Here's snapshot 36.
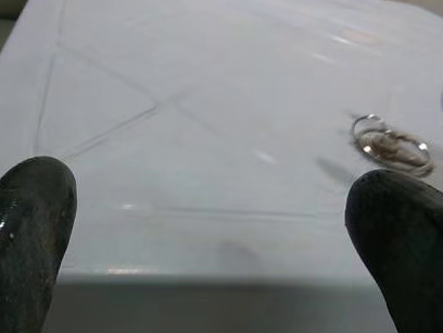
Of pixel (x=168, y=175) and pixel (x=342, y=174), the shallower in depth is pixel (x=168, y=175).
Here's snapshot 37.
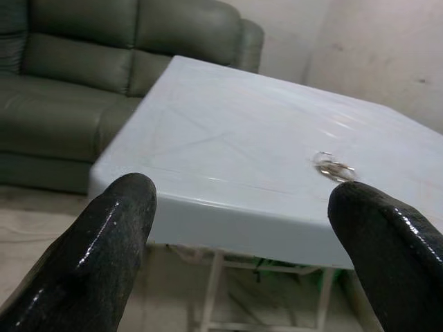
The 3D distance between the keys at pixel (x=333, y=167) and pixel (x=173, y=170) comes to 0.192 m.
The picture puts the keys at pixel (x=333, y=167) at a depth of 0.329 m.
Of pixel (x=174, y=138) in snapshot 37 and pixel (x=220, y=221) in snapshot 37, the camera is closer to pixel (x=220, y=221) in snapshot 37.
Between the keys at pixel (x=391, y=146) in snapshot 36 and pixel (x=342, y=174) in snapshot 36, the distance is 0.056 m.
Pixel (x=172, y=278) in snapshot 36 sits 0.152 m from the camera.
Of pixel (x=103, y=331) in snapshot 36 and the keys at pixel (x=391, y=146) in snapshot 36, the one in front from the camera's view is pixel (x=103, y=331) in snapshot 36.
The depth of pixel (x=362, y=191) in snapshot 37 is 0.089 m.
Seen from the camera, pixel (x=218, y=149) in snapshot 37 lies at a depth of 0.307 m.
